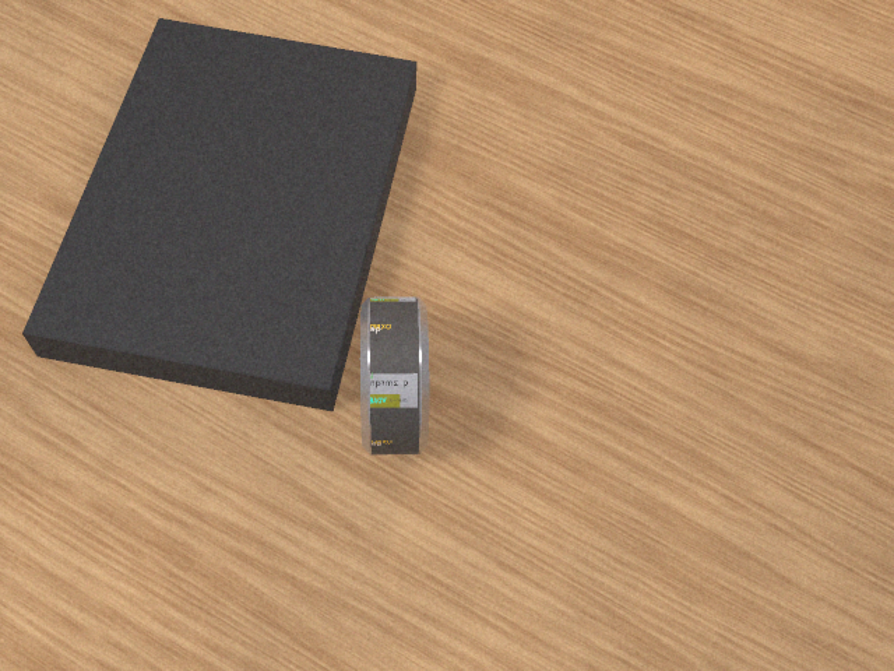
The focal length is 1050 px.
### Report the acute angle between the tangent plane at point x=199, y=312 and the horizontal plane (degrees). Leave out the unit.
0

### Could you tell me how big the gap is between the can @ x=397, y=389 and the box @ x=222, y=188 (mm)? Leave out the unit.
9

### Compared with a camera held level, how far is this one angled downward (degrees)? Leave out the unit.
61

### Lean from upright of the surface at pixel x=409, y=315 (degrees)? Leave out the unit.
68

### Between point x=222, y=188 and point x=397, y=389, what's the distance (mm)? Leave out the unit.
197

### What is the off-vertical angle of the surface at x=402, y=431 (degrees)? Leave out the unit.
21

